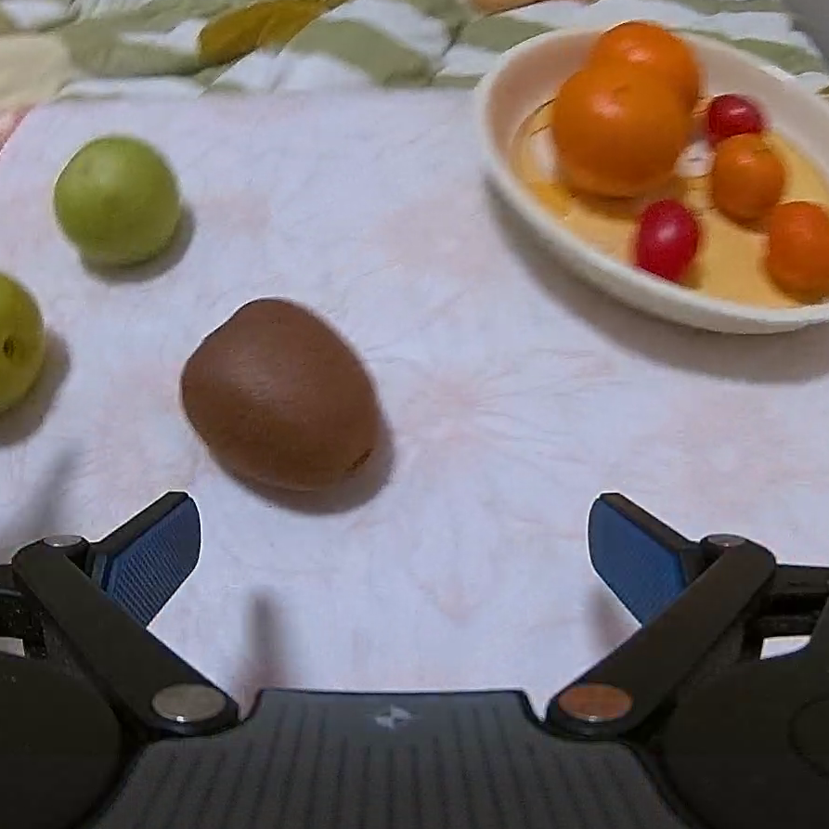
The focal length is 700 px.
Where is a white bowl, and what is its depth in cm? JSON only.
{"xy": [526, 79], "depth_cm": 30.5}
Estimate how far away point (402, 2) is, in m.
0.692
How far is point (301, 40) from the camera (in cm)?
62.3
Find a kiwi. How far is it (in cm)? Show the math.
Location: (278, 397)
Edges: (219, 326), (345, 476)
Size in the image = sqrt((345 - 219)^2 + (476 - 326)^2) = 196 px
Actual size ≈ 5.8 cm
Depth = focal length * actual size / size in the image = 700 * 5.8 / 196 = 20.7 cm
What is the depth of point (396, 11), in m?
0.680
